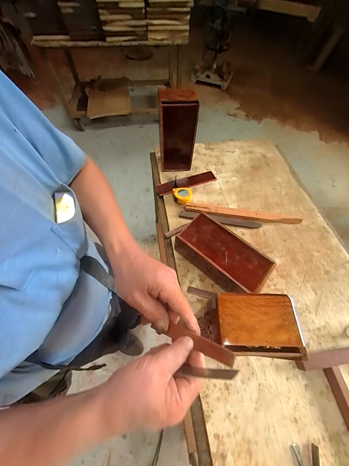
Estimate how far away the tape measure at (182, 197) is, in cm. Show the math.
Edge pixels: (173, 196), (192, 196)
True span ≈ 7.2 cm
Span in the image = 192 - 173 = 19 px
Focal length ≈ 190 px
Depth = focal length · true span / span in the image = 190 · 7.2 / 19 = 72.0 cm
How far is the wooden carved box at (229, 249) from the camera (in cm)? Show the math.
Edge pixels: (182, 230), (262, 287)
True span ≈ 29.3 cm
Span in the image = √((262 - 182)² + (287 - 230)²) = 98 px
Depth = focal length · true span / span in the image = 190 · 29.3 / 98 = 56.8 cm
